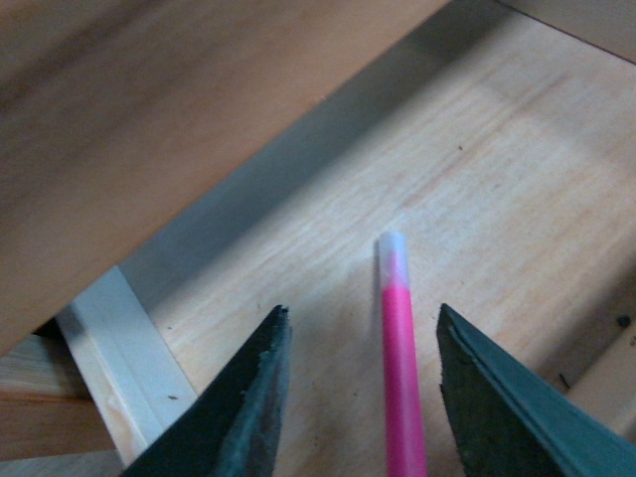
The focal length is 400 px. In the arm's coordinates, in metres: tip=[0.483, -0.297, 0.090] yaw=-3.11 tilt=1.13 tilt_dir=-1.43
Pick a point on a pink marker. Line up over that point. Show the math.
Pink marker: at (404, 432)
Where the gripper would land: (376, 390)
Error right in the image ≈ 0.009 m
Error up in the image ≈ -0.016 m
Image right, in the arm's axes = (cos(yaw), sin(yaw)) = (cos(-3.11), sin(-3.11)) = (-1.000, -0.032)
Image up, in the arm's axes = (-sin(yaw), cos(yaw)) = (0.032, -1.000)
Move = error right · image right + error up · image up = 0.009 · (-1.000, -0.032) + (-0.016) · (0.032, -1.000) = (-0.010, 0.016) m
Goal = tip + move = (0.483, -0.297) + (-0.010, 0.016) = (0.473, -0.281) m
Length of the move = √((-0.010)² + 0.016²) = 0.019 m
Lined up before the move (within 0.02 m)? 0.019 < 0.02, so yes
